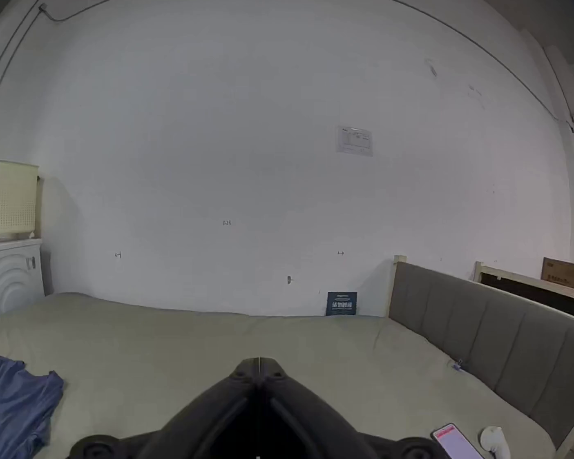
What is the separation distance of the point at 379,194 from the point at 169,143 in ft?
3.899

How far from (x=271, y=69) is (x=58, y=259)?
1.778m

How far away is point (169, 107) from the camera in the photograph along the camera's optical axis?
3.592ft

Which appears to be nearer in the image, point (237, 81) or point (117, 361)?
point (117, 361)

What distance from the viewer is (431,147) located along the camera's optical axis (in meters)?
1.313

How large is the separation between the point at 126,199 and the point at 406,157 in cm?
164.4

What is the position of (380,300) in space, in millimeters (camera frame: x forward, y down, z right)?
(1260, 400, 562)

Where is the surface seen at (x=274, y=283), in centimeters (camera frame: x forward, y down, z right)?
(118.0, 27.8, -6.2)

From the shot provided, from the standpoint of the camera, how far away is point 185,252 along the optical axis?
3.665 ft

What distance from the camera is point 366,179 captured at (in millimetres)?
1250

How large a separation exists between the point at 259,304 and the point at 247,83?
1224 millimetres

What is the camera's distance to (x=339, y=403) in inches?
18.79

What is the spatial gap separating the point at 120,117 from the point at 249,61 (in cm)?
82.5

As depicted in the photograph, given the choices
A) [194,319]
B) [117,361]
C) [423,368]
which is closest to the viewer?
[117,361]

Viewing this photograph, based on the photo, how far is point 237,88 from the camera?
114.6 cm

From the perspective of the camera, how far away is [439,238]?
1.322 m

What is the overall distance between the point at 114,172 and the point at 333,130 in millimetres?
1255

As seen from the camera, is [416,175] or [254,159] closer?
[254,159]

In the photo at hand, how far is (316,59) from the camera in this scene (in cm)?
120.5

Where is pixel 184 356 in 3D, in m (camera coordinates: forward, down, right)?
(0.625, 0.410, -0.331)

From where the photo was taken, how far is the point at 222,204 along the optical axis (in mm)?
1146

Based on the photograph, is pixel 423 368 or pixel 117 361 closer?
pixel 117 361

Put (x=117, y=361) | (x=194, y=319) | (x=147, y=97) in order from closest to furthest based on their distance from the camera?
(x=117, y=361) < (x=194, y=319) < (x=147, y=97)
